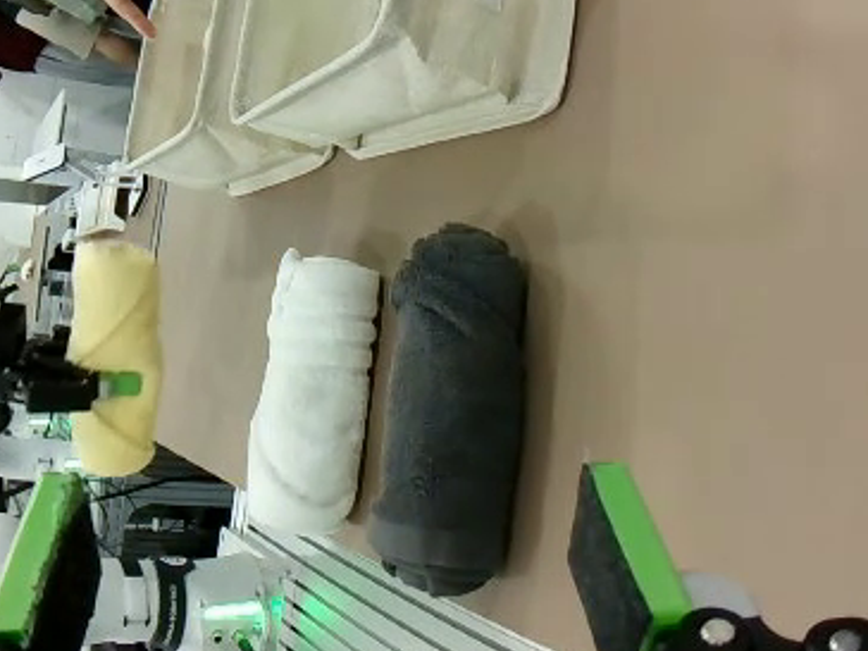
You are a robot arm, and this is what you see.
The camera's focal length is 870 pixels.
toward the yellow towel @ [113, 337], the camera-relative depth direction for the dark grey towel @ [439, 521]: farther
Compared with the yellow towel @ [113, 337], the white towel @ [313, 404] sits to the right in the photo.
To get to the spot where the white towel @ [313, 404] is, the dark grey towel @ [439, 521] should go, by the camera's axes, 3.0 in left, 1.6 in up and 6.4 in forward.
In image terms, the vertical direction the yellow towel @ [113, 337] must move to reach the dark grey towel @ [439, 521] is down.
